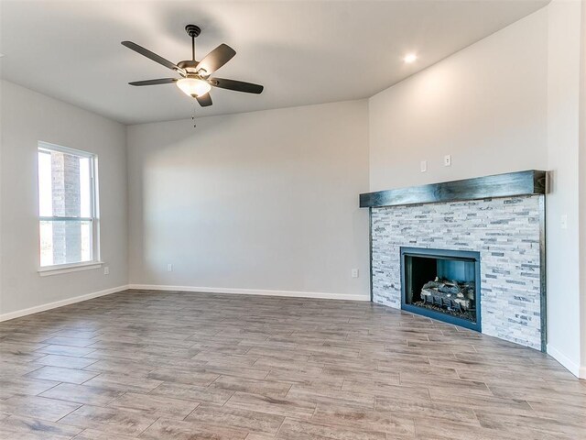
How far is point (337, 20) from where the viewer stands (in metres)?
2.79

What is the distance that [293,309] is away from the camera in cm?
419

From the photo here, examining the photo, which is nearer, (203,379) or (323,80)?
(203,379)

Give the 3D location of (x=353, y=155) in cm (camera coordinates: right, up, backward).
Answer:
(89, 94, -468)

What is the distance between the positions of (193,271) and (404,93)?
164 inches

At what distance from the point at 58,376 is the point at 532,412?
3.22 metres

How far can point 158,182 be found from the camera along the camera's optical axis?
18.3ft

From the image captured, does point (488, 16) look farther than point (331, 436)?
Yes

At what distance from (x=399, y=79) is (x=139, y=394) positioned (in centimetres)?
418

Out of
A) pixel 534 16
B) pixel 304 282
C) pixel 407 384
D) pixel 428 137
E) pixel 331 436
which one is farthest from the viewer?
pixel 304 282

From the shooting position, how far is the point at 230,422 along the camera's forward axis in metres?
1.84

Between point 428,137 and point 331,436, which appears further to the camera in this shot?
point 428,137

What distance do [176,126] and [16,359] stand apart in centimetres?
394

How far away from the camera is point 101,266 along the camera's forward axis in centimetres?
521

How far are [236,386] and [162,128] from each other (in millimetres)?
4688

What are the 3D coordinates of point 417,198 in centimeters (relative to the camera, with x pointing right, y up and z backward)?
(143, 25, -370)

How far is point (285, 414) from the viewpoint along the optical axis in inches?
74.4

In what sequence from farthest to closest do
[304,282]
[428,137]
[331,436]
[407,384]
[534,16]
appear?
[304,282] → [428,137] → [534,16] → [407,384] → [331,436]

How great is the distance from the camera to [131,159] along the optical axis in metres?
5.71

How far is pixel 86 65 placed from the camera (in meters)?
3.51

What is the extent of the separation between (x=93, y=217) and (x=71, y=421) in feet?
13.1

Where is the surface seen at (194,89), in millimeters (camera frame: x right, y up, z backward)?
(-867, 1150, -2828)

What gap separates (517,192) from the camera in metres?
2.72
